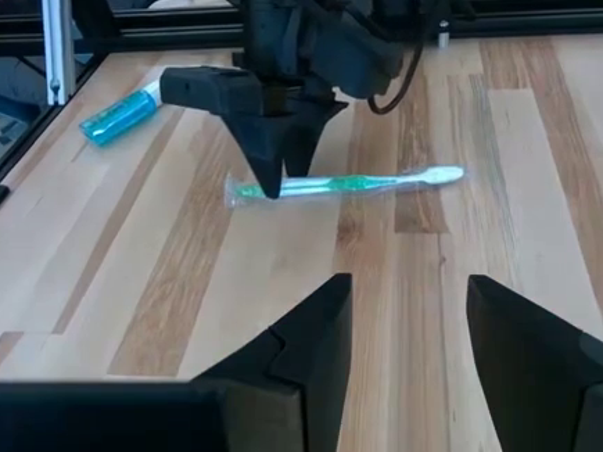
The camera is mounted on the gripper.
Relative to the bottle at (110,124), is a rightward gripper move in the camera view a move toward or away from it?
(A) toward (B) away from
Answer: (B)
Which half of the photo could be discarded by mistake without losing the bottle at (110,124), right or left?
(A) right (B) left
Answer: (A)
